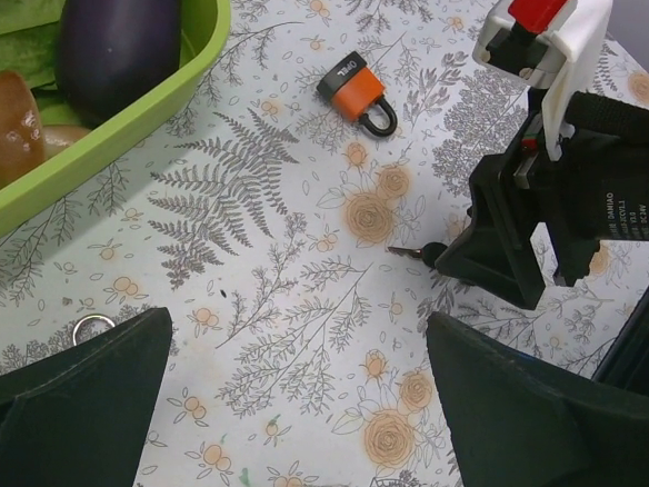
Input: From the wrist camera, does the eggplant seen at (x=118, y=47) show up left or right of the gripper? Reply in plain English.
Output: Going by the photo, left.
Input: Estimate the left/right move needed to align the gripper with the orange-and-black padlock. In millimetres, please. Reply in plain English.
Output: Estimate: 40 millimetres right.
Input: Forward distance along the approach axis, fingertips to the orange-and-black padlock? In millimetres, please. Reply in plain English.
Output: The orange-and-black padlock: 261 millimetres.
Input: After going 300 millimetres forward, am I still short of the eggplant seen at (x=118, y=47)? (Y/N)
Output: N
